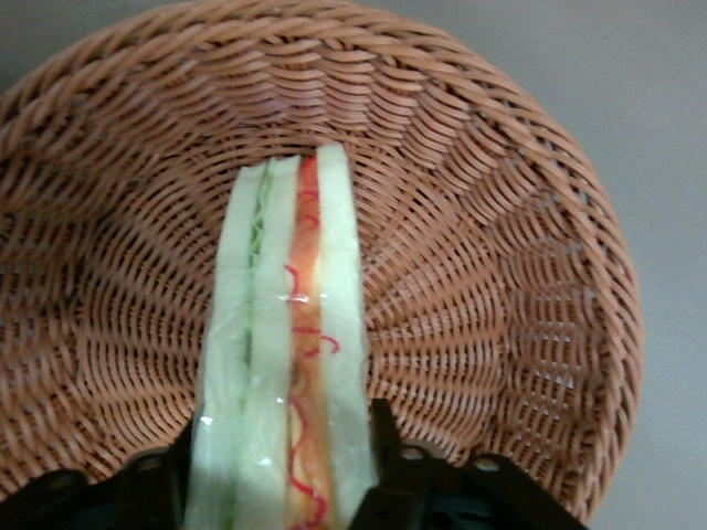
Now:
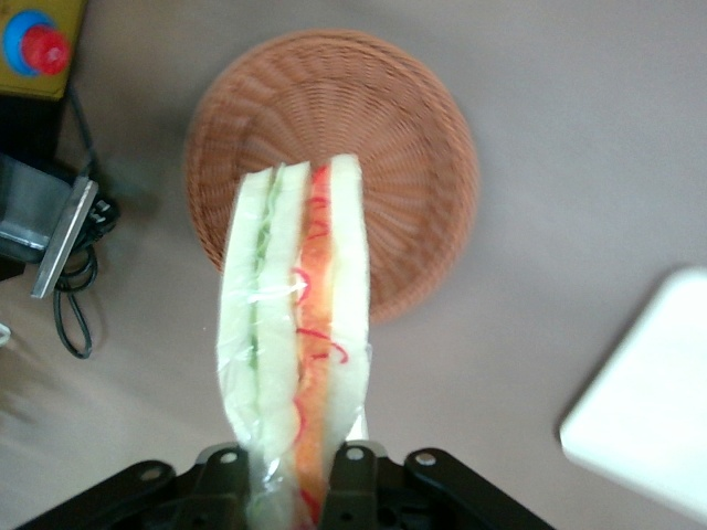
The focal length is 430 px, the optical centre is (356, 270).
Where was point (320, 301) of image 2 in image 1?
moved
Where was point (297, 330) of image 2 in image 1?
moved
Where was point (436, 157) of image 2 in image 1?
[533, 334]
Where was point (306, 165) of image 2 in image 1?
moved
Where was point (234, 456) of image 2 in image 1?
on the gripper
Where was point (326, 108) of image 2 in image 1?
hidden
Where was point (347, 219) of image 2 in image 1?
moved
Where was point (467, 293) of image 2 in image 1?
out of view
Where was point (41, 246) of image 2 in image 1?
out of view
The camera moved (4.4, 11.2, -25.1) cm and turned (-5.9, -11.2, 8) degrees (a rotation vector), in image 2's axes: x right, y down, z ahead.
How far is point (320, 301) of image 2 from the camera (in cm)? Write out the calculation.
Same point in image 1: it moved, so can't triangulate
Depth by eye ~ 14.6 cm
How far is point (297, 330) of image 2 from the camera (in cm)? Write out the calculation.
Same point in image 1: it moved, so can't triangulate
Depth by eye ~ 14.2 cm
